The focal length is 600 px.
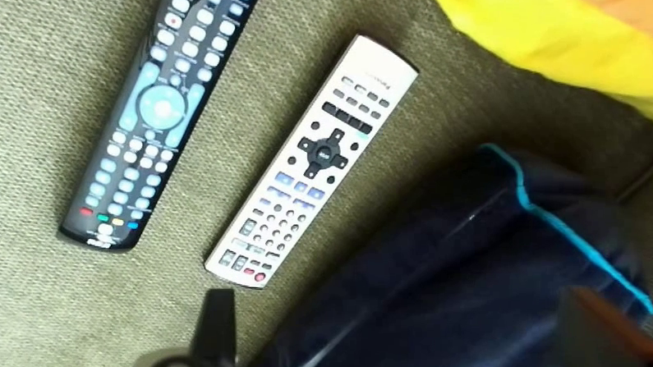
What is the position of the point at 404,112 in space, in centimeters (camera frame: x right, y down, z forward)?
(5.3, -4.8, 42.4)

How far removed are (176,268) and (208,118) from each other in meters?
0.113

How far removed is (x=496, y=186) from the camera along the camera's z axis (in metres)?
0.396

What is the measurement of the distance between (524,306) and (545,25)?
0.556 ft

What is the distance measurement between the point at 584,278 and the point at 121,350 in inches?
12.74

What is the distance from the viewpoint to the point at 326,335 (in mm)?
421

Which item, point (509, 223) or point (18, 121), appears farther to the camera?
point (509, 223)

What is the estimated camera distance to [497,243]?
1.275 feet

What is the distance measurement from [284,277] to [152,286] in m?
0.099

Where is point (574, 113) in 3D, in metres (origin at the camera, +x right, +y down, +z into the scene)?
(0.188, -0.052, 0.478)

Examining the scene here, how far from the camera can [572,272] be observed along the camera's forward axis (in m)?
0.370

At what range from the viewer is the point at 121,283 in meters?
0.410

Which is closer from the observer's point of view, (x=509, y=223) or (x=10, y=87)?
(x=10, y=87)

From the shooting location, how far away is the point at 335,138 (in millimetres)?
391

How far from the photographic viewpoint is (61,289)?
39.7cm

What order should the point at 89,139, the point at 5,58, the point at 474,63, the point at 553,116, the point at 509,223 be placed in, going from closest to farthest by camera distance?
the point at 5,58
the point at 89,139
the point at 509,223
the point at 474,63
the point at 553,116

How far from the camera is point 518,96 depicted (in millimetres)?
453
